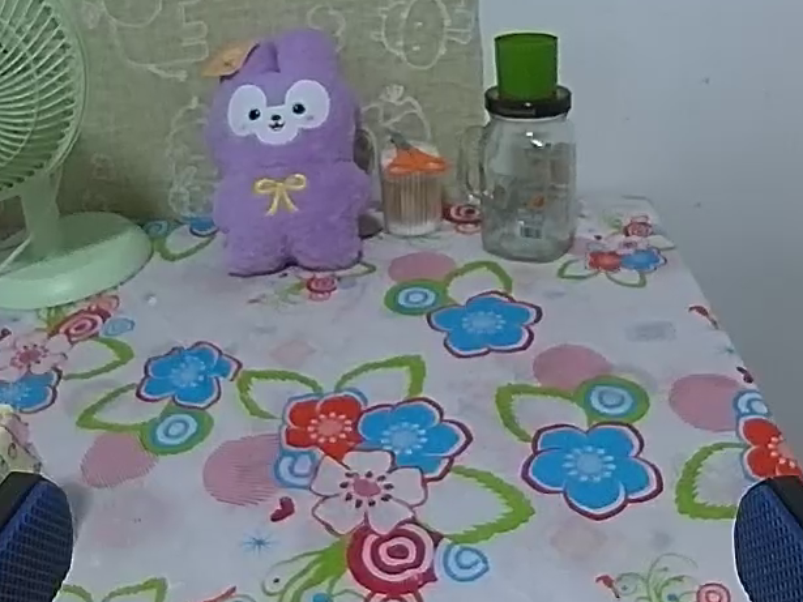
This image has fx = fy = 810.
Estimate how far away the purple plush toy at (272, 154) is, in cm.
70.5
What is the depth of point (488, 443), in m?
0.472
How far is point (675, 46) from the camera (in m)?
0.736
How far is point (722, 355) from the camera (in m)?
0.530
